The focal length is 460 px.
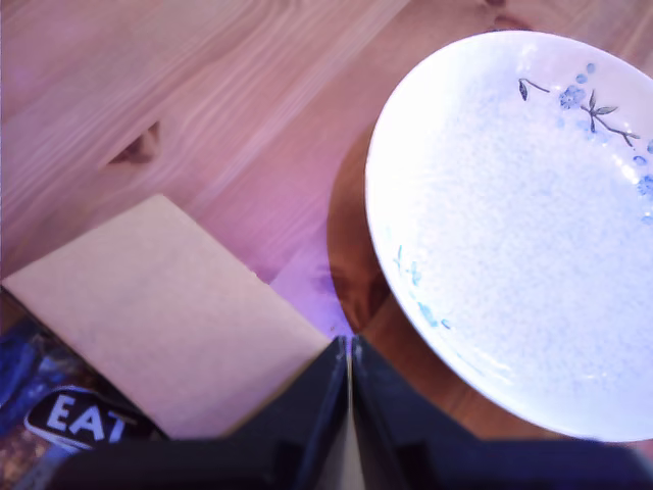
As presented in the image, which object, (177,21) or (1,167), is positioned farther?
(177,21)

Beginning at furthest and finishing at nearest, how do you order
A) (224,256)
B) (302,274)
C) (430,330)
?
1. (302,274)
2. (430,330)
3. (224,256)

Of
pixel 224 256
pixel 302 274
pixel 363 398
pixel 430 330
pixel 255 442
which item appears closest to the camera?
pixel 255 442

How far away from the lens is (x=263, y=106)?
235 millimetres

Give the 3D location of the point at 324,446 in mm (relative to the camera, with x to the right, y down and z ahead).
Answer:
(-2, 38, 91)

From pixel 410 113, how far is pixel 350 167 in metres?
0.039

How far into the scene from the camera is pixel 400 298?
0.572 feet

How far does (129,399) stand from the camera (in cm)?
11.1

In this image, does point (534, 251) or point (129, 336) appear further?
point (534, 251)

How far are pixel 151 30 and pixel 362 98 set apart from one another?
0.114 m

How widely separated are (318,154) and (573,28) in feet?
0.632

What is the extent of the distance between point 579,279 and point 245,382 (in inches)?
7.13

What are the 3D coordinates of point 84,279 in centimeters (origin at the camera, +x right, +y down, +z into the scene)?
(-6.6, 0.8, 12.2)

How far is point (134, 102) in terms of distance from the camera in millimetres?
224

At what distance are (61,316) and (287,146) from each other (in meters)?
0.140

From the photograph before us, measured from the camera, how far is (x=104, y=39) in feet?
0.763

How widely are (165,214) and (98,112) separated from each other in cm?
11.7

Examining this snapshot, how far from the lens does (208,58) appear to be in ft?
0.785

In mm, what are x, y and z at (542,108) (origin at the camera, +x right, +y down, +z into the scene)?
(114, -77, 253)

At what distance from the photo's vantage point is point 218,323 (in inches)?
4.87

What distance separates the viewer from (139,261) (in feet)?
0.418

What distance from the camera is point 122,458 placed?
56 mm
